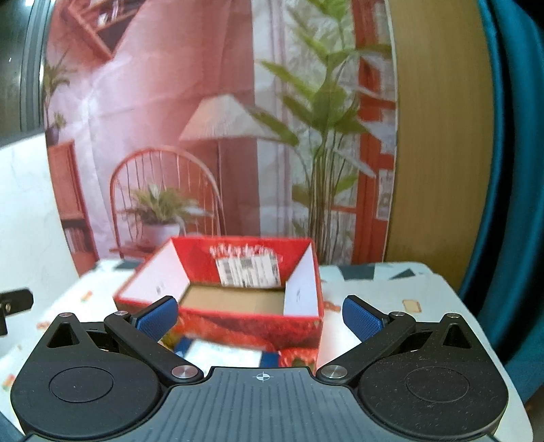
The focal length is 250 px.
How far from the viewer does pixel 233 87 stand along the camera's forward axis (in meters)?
0.586

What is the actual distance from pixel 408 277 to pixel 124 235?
35.32 inches

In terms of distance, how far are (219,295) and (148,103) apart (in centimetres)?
58.0

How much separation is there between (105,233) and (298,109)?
2.557 feet

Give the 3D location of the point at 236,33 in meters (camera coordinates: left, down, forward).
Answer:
(0.064, -0.548, 0.517)

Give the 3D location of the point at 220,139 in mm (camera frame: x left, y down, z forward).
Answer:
(108, -266, 652)

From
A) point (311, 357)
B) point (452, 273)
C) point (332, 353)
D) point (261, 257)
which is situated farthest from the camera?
point (452, 273)

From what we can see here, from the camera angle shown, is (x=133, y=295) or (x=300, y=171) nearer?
(x=133, y=295)

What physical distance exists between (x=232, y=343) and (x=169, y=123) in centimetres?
61.0

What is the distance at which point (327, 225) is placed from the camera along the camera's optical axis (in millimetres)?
717

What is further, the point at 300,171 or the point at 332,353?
the point at 300,171

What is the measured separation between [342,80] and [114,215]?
2.742 feet

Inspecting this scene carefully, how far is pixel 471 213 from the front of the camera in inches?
19.46

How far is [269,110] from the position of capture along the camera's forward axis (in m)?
0.606

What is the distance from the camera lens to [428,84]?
0.459 meters

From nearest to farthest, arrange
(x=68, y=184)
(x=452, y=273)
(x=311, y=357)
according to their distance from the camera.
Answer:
(x=311, y=357) < (x=452, y=273) < (x=68, y=184)

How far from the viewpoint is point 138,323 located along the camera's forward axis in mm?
90

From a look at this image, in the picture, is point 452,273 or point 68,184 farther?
point 68,184

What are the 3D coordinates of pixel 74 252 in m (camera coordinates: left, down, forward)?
(0.793, 0.065, 0.873)

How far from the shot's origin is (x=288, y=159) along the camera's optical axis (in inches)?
25.89

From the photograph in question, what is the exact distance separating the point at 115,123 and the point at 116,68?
18.7cm

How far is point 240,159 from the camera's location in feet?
2.202

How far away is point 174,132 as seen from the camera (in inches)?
25.68
